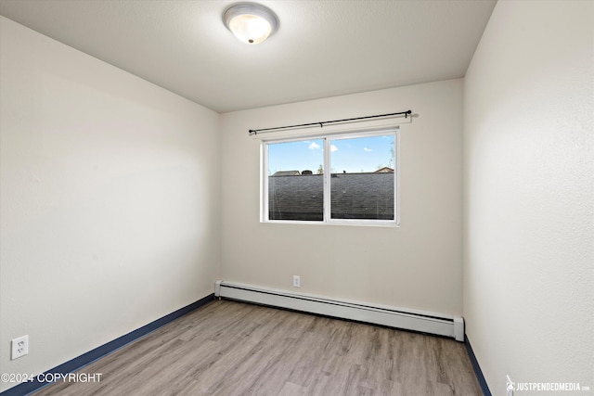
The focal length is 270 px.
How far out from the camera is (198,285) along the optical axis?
331cm

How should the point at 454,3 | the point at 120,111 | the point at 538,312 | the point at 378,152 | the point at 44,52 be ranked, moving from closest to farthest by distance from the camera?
the point at 538,312 → the point at 454,3 → the point at 44,52 → the point at 120,111 → the point at 378,152

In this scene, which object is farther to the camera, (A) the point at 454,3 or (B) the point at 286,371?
(B) the point at 286,371

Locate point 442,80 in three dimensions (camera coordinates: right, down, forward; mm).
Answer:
(1411, -1145, 2605)

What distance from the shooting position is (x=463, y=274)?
2508mm

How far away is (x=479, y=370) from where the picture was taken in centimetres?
191

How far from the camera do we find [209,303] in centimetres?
342

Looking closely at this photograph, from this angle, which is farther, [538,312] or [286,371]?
[286,371]

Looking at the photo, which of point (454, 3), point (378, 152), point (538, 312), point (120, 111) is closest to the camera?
point (538, 312)

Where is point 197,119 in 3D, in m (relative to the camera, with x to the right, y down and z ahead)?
(-1.23, -0.98, 3.32)

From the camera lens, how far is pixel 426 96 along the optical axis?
8.78 feet

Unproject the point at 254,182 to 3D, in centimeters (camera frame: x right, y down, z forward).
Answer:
(-55, -21, 350)

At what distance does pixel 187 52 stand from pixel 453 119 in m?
2.45

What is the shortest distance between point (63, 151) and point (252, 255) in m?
2.17

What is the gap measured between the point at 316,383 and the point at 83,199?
2.27 m

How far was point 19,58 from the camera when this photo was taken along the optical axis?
179 cm

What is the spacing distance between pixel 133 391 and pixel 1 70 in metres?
2.26

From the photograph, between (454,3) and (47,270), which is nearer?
(454,3)

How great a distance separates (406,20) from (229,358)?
284 cm

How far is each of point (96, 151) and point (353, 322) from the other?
2.92 m

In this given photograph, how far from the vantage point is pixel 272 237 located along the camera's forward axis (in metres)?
3.36

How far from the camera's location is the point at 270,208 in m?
3.55

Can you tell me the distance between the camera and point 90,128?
219cm
